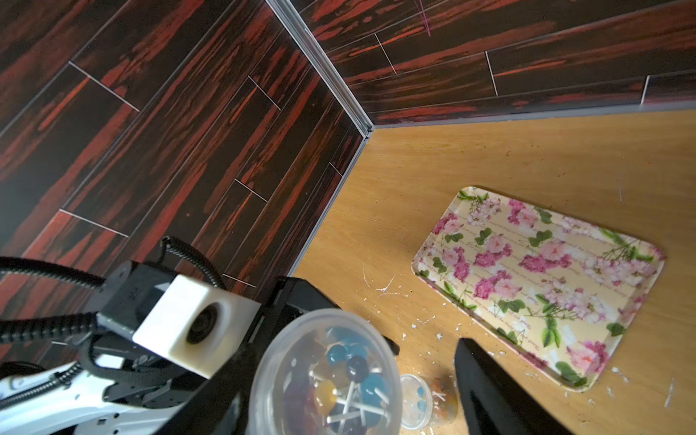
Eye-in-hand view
Between the flowered tray at pixel (552, 280) and the image centre, which has the smaller pixel x-coordinate, the centre or the object?
Answer: the centre
Nudging the lid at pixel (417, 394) sideways with fingers on its left side in the camera's view: away from the gripper or toward the gripper?
Answer: away from the gripper
Which half of the picture (right or left) would you mask so that the flowered tray at pixel (552, 280) stays visible?
Answer: left
